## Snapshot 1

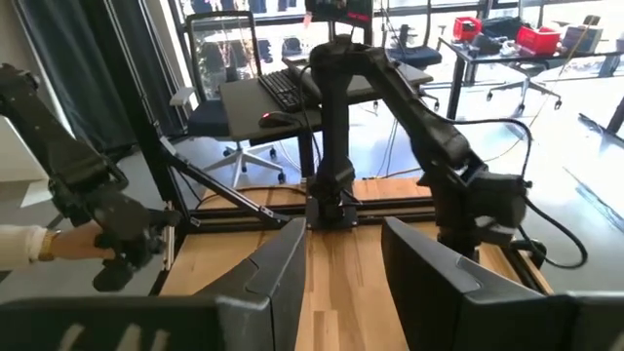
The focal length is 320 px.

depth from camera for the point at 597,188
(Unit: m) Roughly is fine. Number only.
2.3
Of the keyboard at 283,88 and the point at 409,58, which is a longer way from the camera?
point at 409,58
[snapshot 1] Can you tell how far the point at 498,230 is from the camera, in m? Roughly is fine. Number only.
0.5
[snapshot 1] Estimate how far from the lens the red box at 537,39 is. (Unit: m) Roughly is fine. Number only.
2.1
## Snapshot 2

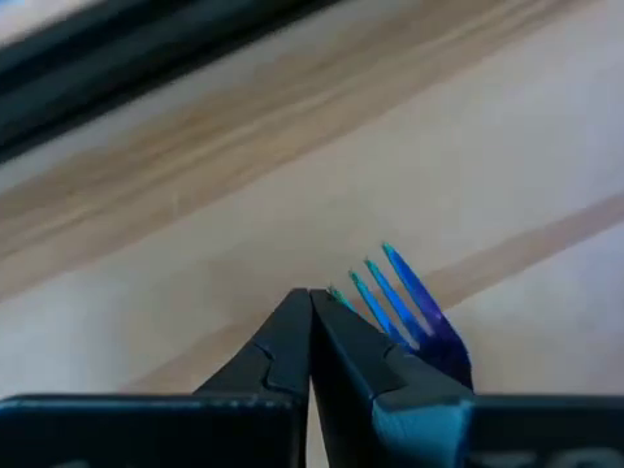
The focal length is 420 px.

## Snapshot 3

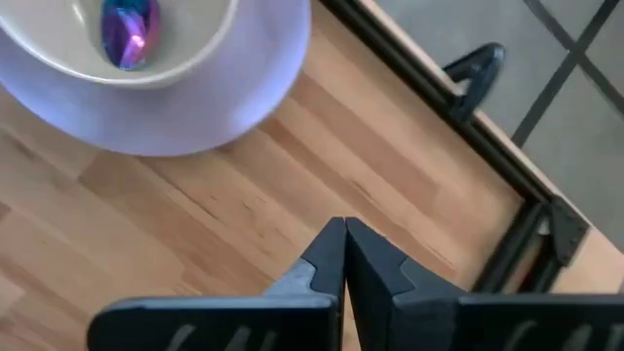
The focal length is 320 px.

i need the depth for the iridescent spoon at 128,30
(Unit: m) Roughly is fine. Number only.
0.2
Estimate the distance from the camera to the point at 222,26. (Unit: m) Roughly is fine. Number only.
0.2
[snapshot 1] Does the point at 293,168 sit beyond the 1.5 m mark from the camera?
yes
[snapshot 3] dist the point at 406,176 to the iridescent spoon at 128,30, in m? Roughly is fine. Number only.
0.3
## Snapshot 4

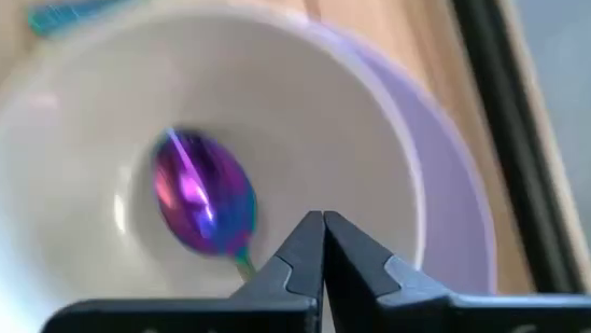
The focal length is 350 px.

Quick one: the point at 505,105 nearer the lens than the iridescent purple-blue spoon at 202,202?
no
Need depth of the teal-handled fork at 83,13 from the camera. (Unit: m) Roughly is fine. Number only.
0.2
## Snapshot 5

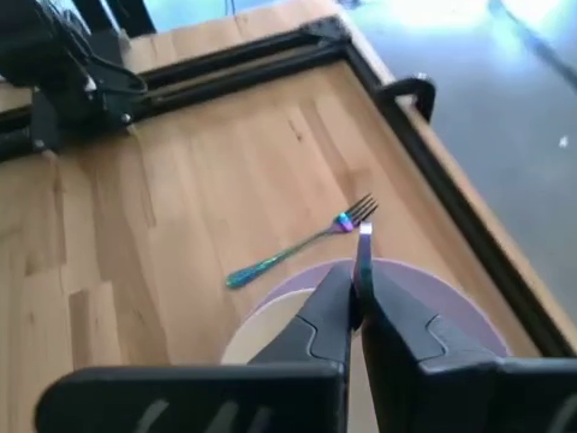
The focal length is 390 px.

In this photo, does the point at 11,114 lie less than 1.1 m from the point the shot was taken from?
yes
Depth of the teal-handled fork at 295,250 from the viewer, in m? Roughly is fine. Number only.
0.4
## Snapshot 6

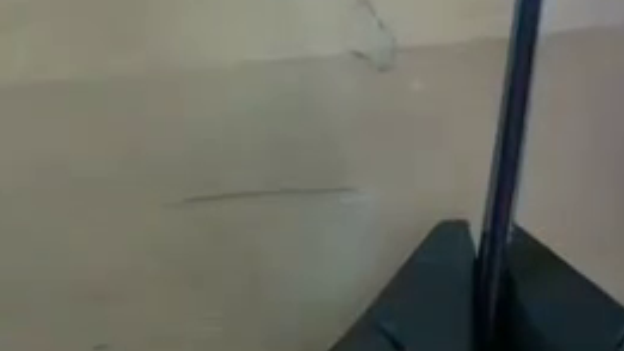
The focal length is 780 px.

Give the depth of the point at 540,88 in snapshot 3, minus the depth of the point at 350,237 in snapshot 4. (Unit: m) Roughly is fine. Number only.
1.4
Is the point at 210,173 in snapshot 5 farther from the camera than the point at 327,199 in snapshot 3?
yes
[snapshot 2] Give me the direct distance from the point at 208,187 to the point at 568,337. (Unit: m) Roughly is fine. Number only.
0.1
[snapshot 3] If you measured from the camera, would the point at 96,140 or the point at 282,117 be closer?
point at 96,140
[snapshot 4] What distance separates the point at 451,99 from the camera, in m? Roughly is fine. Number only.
0.2
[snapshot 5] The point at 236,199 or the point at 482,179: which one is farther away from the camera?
point at 482,179
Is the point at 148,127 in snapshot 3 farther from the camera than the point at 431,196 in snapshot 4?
yes
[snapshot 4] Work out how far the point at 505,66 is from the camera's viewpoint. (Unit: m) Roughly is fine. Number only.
0.2
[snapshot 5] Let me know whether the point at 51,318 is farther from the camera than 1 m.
no
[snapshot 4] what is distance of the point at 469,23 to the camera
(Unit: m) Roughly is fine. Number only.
0.2
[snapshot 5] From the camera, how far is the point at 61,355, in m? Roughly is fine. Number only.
0.4
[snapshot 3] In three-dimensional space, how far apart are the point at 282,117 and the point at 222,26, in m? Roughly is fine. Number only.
0.1
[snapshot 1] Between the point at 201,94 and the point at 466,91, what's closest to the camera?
point at 201,94
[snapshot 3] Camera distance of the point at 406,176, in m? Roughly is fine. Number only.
0.4
